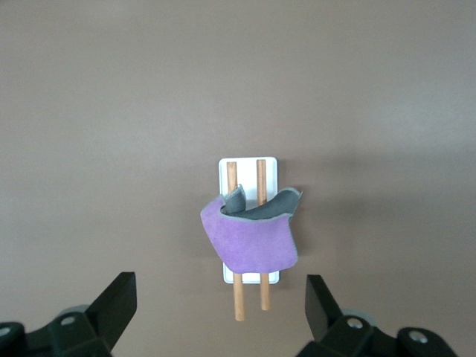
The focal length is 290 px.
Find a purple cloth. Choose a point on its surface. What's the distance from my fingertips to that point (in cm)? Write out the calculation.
Where the fingertips would meet: pixel (222, 290), depth ≈ 16.4 cm
Purple cloth: pixel (250, 245), depth ≈ 41.7 cm
Ahead = object depth - fingertip depth = 41.7 - 16.4 = 25.3 cm
Right of the fingertips ≈ 2.5 cm
Down from the fingertips ≈ 3.0 cm
Straight-line distance = sqrt(ahead^2 + right^2 + down^2) = sqrt(25.3^2 + 2.5^2 + 3.0^2) = 25.6 cm
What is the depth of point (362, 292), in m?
0.54
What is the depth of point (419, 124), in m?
0.50
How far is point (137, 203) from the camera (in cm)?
56.5
